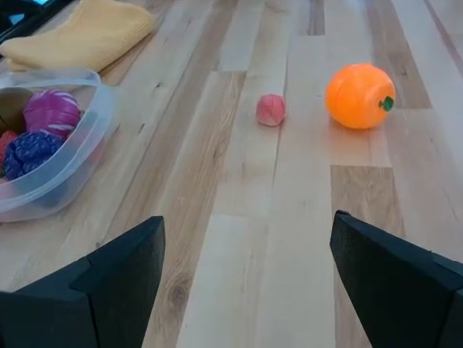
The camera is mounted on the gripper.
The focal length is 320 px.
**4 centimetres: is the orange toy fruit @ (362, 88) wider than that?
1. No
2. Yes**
2.

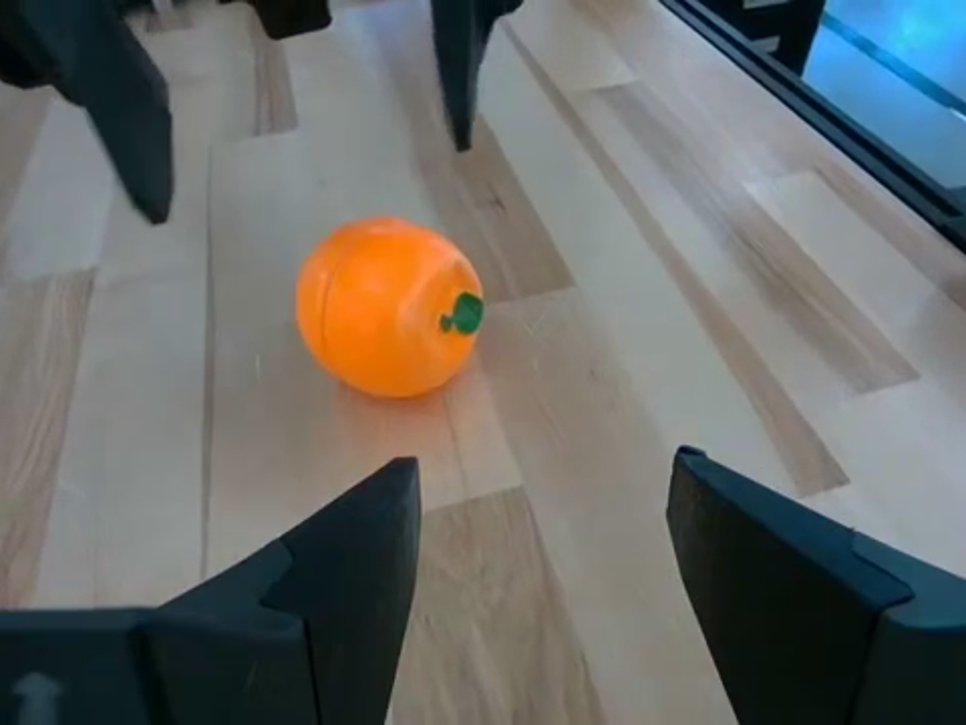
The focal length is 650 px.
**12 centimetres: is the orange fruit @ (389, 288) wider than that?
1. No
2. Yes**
1.

